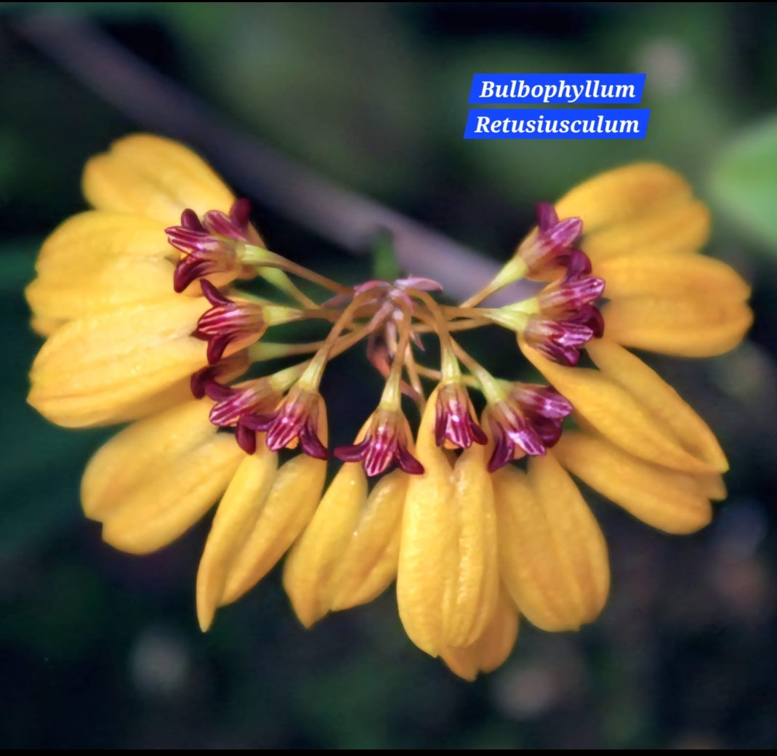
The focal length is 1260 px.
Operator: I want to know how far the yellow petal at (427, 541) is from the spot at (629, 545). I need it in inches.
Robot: The real-world distance between the yellow petal at (427, 541) and the spot at (629, 545) is approximately 1.6 in.
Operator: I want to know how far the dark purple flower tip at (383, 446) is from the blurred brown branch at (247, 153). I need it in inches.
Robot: The real-world distance between the dark purple flower tip at (383, 446) and the blurred brown branch at (247, 153) is approximately 1.5 in.
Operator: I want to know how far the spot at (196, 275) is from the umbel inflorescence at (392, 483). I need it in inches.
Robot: The real-world distance between the spot at (196, 275) and the umbel inflorescence at (392, 483) is approximately 0.7 in.
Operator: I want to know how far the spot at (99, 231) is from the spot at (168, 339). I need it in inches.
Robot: The real-world distance between the spot at (99, 231) and the spot at (168, 339) is approximately 0.4 in.
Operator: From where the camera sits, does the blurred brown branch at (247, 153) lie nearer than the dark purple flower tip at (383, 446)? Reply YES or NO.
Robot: NO
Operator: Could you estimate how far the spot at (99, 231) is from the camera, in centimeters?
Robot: In this image, the depth of the spot at (99, 231) is roughly 8.4 cm.
